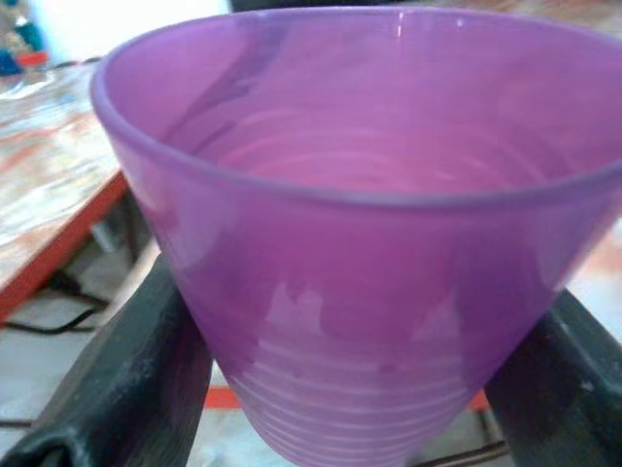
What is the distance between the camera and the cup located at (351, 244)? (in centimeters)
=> 4.6
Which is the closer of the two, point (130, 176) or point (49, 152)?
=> point (130, 176)
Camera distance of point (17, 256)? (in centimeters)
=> 27.7
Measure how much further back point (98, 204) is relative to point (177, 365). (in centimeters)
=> 26.7
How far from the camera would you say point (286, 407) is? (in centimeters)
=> 6.7
